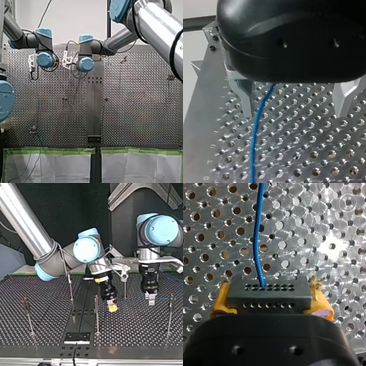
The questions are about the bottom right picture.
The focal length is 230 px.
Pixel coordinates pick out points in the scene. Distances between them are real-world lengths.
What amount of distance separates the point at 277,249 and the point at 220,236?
0.193 ft

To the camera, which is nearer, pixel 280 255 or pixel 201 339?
pixel 201 339

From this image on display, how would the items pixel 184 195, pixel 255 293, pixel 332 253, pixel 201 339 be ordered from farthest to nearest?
1. pixel 332 253
2. pixel 184 195
3. pixel 255 293
4. pixel 201 339

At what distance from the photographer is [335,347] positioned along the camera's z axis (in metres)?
0.076

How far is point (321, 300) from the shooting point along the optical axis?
0.408 feet

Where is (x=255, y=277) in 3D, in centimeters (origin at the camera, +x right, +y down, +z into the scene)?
(-2.0, 0.3, 23.9)

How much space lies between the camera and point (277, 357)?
2.80 inches

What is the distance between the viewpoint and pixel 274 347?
0.245 ft

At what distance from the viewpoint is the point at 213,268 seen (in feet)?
0.770

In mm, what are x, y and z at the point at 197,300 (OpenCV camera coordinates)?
(-81, 28, 239)

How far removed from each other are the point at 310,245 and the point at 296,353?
175 millimetres

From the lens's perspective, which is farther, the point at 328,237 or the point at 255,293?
the point at 328,237

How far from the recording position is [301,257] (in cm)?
24.0

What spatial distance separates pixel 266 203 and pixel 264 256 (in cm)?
5.2

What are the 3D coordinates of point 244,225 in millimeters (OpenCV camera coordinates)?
(-30, -49, 230)

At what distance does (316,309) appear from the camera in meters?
0.117

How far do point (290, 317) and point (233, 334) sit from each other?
22mm

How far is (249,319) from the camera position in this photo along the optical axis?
0.281 feet

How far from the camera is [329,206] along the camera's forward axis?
234 mm

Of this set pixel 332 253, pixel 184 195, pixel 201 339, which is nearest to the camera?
pixel 201 339

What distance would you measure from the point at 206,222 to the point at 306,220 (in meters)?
0.100

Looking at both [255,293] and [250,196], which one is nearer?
[255,293]
